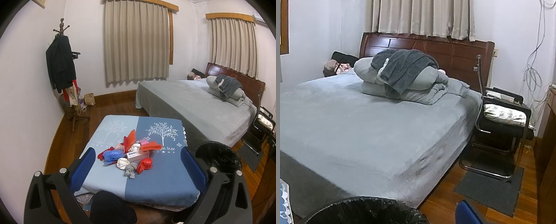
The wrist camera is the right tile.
Prompt: Which is farther out, the black chair at (x=500, y=130) or the spot at pixel (x=485, y=1)?
(A) the spot at pixel (x=485, y=1)
(B) the black chair at (x=500, y=130)
Response: (A) the spot at pixel (x=485, y=1)

Prompt: how far apart the black chair at (x=500, y=130) and the grey bed at (x=344, y=136)
(A) 3.8 ft
(B) 1.8 ft
(C) 8.1 ft
(D) 17.3 ft
Response: (A) 3.8 ft

Prompt: Which is closest to the camera between the spot at pixel (x=506, y=173) and the grey bed at (x=344, y=136)?
(A) the grey bed at (x=344, y=136)
(B) the spot at pixel (x=506, y=173)
Response: (A) the grey bed at (x=344, y=136)

Prompt: Guess how far the spot at pixel (x=453, y=83) is from the lens.
(A) 7.4 ft
(B) 11.0 ft
(C) 16.3 ft
(D) 24.2 ft
Response: (A) 7.4 ft

Prompt: I want to know how far the spot at pixel (x=283, y=37) is from the camera.
(A) 7.4 ft
(B) 3.6 ft
Response: (A) 7.4 ft

